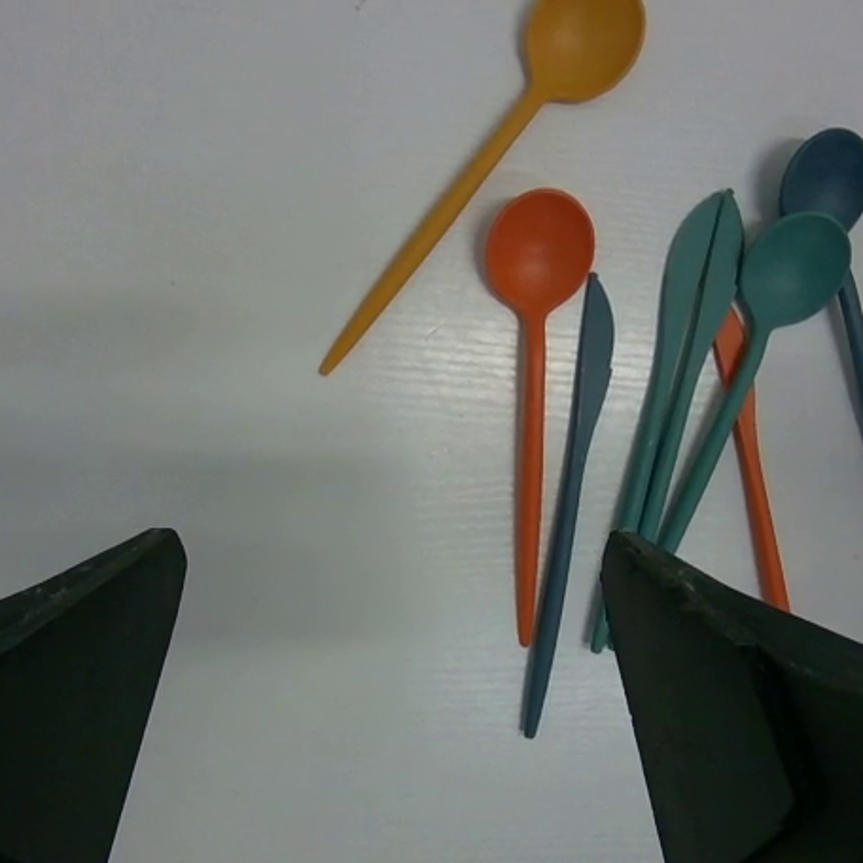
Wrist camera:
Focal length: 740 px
Turn the image a quarter turn counterclockwise. Which of the yellow-orange spoon seen at x=585, y=42 or the orange spoon seen at x=536, y=258 would then be further left? -> the yellow-orange spoon
To get the yellow-orange spoon seen at x=585, y=42 more centred, should the arm rotate the camera a bit right? -> yes
